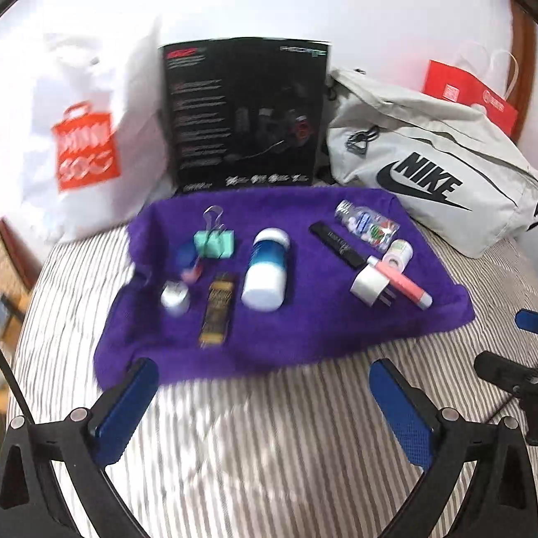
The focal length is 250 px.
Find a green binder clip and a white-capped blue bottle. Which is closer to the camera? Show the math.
Green binder clip: pixel (214, 241), depth ≈ 27.1 cm
White-capped blue bottle: pixel (264, 284), depth ≈ 21.4 cm
Depths: 21.4 < 27.1
Closer to the camera: white-capped blue bottle
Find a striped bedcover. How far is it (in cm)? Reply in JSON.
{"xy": [292, 451], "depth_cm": 16.6}
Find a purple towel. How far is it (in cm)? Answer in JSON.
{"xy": [320, 322], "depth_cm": 23.1}
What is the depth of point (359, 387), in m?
0.197
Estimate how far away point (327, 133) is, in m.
0.336
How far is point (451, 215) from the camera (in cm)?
27.5
